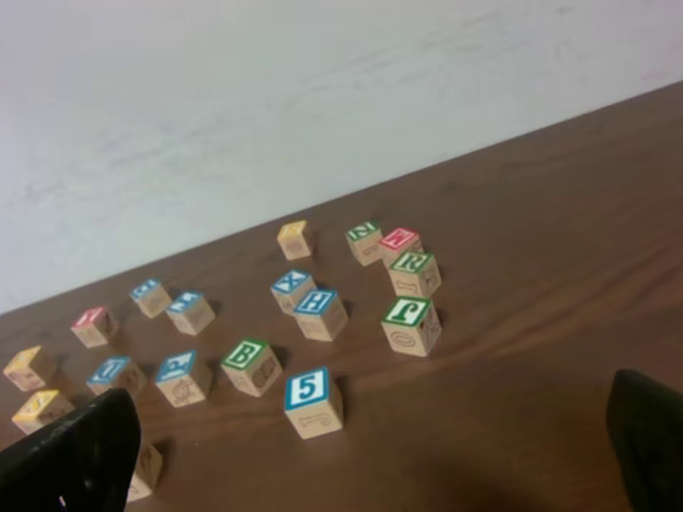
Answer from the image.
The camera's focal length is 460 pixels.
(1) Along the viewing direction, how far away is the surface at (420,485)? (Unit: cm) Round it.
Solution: 26 centimetres
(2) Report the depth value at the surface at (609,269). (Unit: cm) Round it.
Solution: 34 centimetres
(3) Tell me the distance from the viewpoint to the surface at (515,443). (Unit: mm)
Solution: 255 millimetres
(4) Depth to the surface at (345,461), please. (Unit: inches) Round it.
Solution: 11 inches
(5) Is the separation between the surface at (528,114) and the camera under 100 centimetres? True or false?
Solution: True
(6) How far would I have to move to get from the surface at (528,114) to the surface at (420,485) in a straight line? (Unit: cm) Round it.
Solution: 49 centimetres
